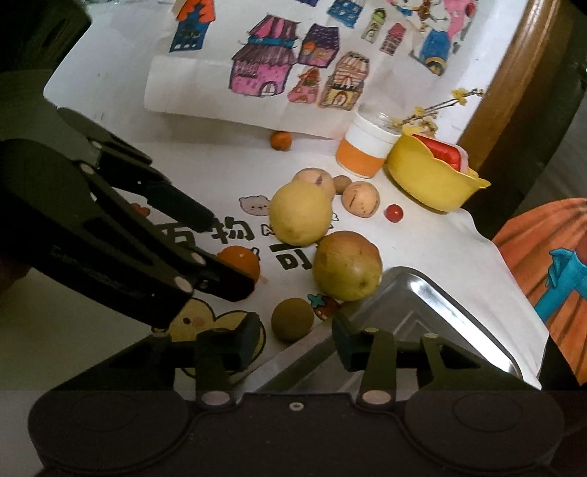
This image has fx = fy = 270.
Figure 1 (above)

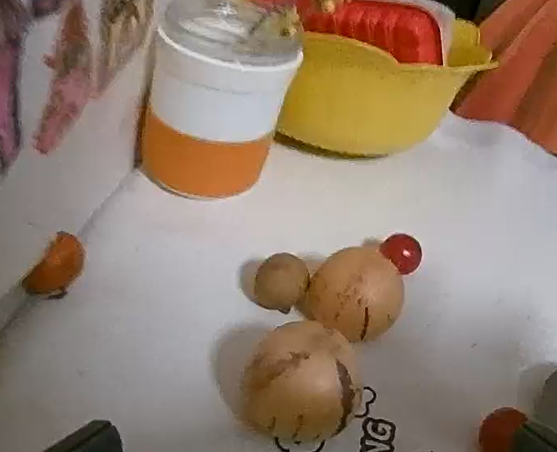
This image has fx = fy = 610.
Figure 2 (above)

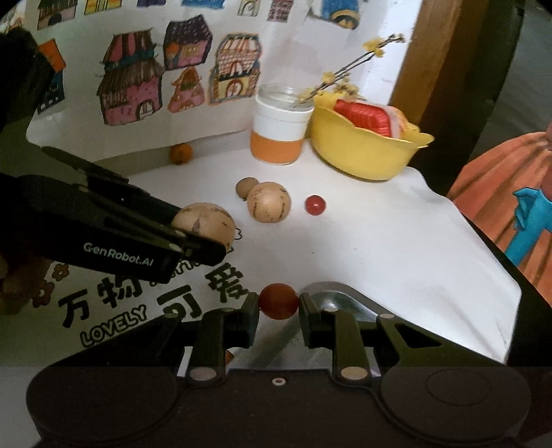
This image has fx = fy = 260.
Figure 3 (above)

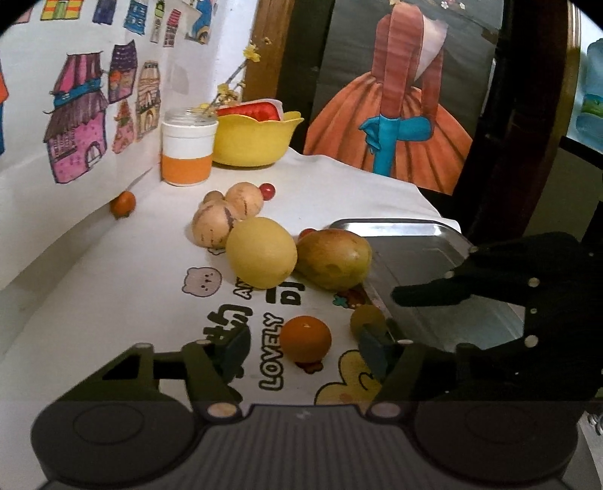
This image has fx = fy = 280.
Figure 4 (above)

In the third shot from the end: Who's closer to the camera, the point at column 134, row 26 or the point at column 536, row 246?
the point at column 134, row 26
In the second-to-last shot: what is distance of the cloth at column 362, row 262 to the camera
27.0 cm
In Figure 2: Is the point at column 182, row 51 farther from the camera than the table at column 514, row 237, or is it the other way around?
the table at column 514, row 237
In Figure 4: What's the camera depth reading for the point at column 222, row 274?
23.4 cm
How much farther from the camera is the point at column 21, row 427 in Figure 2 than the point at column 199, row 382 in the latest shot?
13.2 cm
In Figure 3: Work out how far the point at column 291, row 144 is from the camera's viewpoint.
34.6 cm
